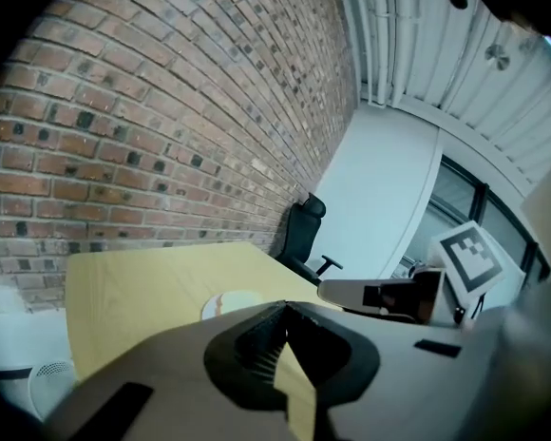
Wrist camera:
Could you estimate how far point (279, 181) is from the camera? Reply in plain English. Roughly 38.6 in from the viewpoint.
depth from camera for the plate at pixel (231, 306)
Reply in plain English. I'd estimate 10.4 in.
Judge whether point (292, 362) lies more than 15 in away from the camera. No.
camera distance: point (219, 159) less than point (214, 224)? Yes.
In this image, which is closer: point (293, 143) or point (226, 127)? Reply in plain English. Point (226, 127) is nearer the lens.
